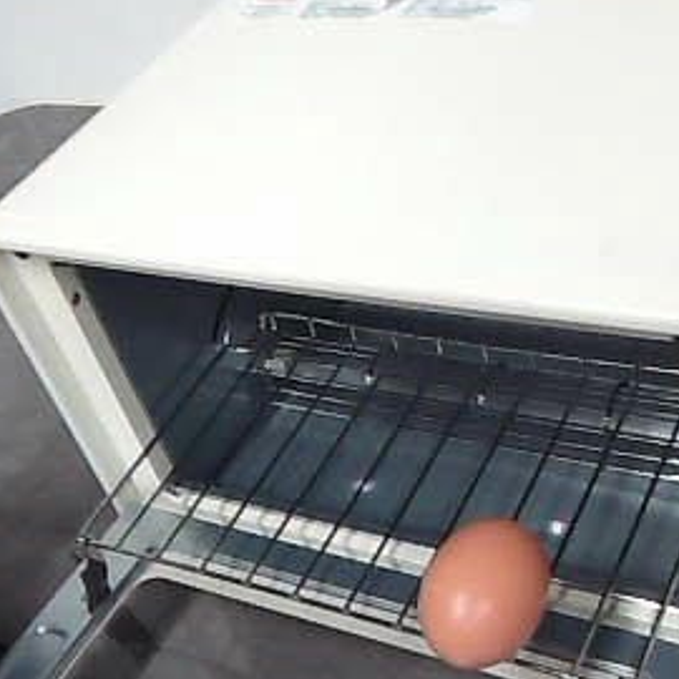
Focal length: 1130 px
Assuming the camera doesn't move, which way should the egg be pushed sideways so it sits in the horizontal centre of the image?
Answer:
Left
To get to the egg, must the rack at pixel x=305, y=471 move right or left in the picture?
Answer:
Right
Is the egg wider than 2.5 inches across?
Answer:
Nope
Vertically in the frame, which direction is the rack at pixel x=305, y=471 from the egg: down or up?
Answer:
Up
